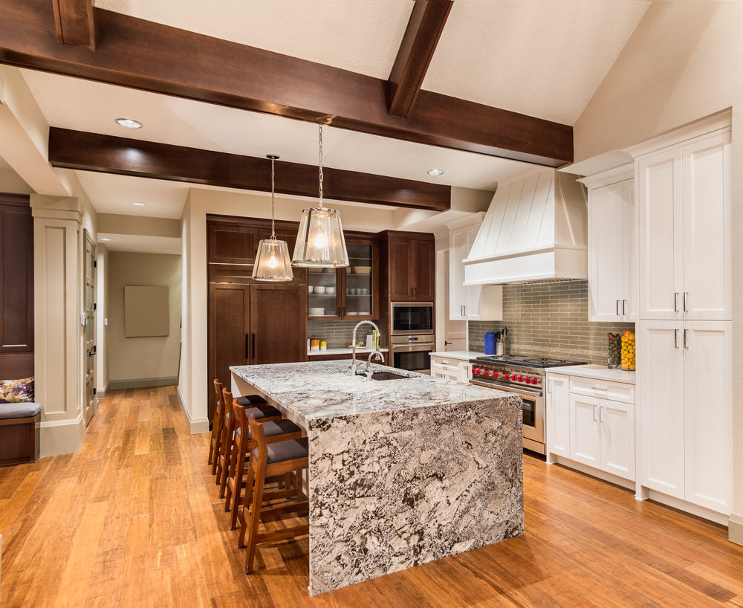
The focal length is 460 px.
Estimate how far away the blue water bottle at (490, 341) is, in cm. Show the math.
Edges: (490, 331), (490, 354)
Real size ≈ 28.5 cm
Size in pixels = 354 - 331 = 23 px
Distance from the camera = focal length × real size / size in pixels = 460 × 28.5 / 23 = 570.0 cm
